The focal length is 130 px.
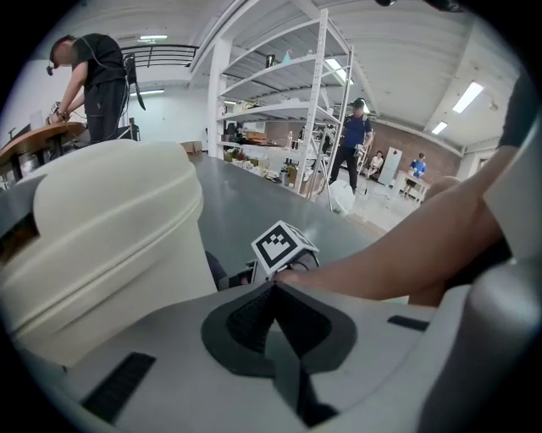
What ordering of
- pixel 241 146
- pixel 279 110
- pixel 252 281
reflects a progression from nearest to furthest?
pixel 252 281 → pixel 279 110 → pixel 241 146

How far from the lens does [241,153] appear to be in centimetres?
223.1

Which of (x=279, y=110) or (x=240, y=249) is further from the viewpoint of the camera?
(x=279, y=110)

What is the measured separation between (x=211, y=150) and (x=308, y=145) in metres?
2.053

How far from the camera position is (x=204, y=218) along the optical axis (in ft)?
2.249

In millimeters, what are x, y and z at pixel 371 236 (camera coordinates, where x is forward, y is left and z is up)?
(684, -622, -119)

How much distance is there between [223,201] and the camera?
2.829 feet

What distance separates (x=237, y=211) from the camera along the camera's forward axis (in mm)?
781

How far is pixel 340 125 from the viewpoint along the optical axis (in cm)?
107.9

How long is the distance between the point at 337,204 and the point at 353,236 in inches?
22.27

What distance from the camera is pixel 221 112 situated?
5.850 ft

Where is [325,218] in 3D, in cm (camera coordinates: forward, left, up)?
(79.5, -34.5, -0.7)

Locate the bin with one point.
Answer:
(110, 227)

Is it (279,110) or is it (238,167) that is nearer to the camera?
(279,110)

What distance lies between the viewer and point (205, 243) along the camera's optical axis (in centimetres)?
54.1

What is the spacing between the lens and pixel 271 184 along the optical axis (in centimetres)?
119.9

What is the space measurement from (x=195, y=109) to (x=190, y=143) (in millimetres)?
3238

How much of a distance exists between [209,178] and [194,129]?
4724 mm
